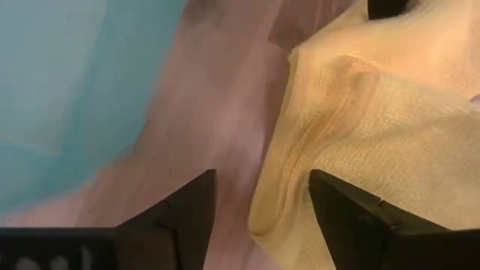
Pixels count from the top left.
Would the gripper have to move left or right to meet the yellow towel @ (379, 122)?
Right.

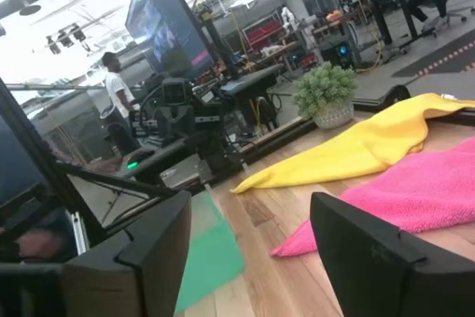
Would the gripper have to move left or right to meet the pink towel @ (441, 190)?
Right.

